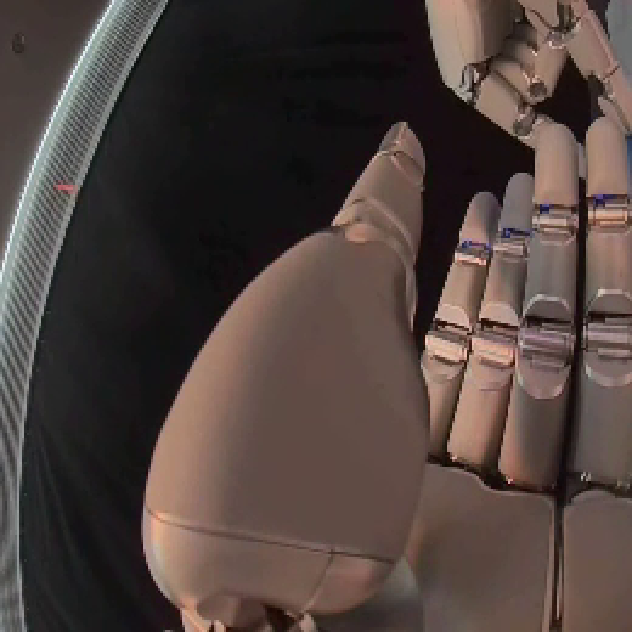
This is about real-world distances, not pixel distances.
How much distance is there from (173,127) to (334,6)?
1.833 feet

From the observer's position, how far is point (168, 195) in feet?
2.863

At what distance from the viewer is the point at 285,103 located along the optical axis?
0.740 metres

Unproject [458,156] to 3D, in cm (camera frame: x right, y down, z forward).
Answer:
(26.1, -23.8, 54.8)

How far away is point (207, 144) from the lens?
2.744ft

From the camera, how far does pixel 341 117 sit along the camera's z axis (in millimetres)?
668

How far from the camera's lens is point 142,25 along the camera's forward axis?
113.3 centimetres

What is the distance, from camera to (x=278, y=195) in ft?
2.324

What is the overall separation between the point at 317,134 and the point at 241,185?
20.5 cm

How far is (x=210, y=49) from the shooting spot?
0.922 metres

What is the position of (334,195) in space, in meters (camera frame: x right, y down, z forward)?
(0.034, -0.194, 0.650)

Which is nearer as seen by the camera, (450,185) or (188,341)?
(450,185)

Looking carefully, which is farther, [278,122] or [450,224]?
[278,122]

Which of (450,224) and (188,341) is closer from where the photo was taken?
(450,224)

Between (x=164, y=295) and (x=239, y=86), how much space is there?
0.491m

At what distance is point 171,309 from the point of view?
0.805 meters

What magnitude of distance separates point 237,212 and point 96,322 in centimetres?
59.1

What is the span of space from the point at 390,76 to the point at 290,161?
0.269 metres

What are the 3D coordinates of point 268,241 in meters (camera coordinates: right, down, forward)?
(-0.103, -0.125, 0.702)

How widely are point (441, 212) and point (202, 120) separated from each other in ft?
2.307

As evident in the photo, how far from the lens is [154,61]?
3.534ft
